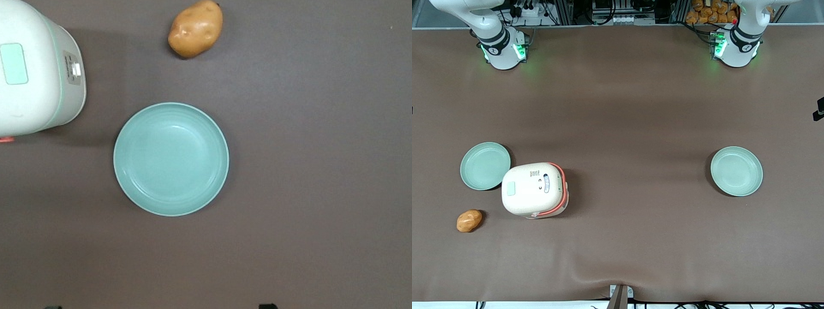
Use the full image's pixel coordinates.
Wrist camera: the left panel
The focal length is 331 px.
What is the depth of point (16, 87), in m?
0.382
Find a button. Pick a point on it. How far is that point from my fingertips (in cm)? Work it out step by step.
Where the fingertips would meet: at (164, 301), depth ≈ 15.5 cm
Button: at (15, 63), depth ≈ 37.4 cm
Forward = object depth - fingertip depth = 37.4 - 15.5 = 21.9 cm
Right of the fingertips ≈ -18.5 cm
Down from the fingertips ≈ -19.6 cm
Straight-line distance = sqrt(forward^2 + right^2 + down^2) = sqrt(21.9^2 + (-18.5)^2 + (-19.6)^2) = 34.7 cm
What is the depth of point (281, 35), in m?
0.534
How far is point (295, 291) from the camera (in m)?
0.648
